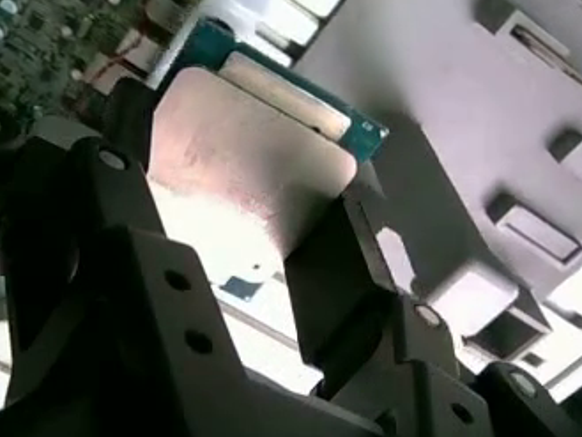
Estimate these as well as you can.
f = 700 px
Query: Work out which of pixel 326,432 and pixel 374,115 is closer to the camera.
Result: Pixel 326,432.
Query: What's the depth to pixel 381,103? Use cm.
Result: 38.0 cm.
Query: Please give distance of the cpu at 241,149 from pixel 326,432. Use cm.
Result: 7.0 cm.
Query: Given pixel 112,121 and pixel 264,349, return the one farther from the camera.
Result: Pixel 264,349.
